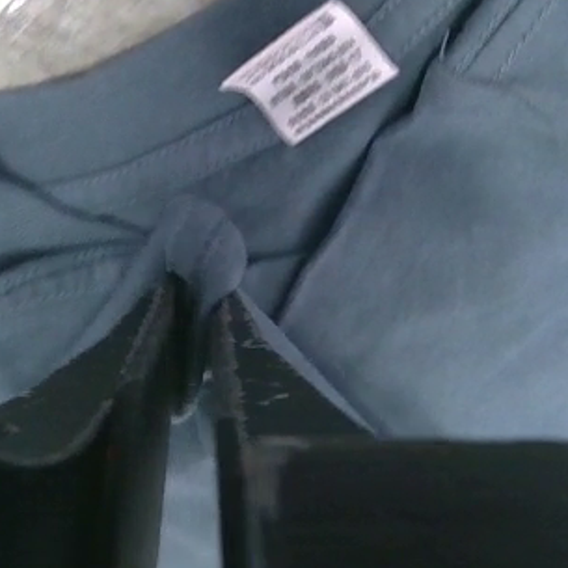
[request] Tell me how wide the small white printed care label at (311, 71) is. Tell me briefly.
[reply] Around 2.6cm, I'd say.
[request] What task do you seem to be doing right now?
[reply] I seem to be gripping a piece of blue-grey clothing to pick it up or move it.
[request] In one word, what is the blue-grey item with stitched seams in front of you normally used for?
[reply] Wearing
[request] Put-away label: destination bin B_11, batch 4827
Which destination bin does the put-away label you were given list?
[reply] The label lists destination bin B_11.
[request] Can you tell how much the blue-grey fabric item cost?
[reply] No, I can't tell its price.
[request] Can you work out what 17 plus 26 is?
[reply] Yes, 17 plus 26 is 43.
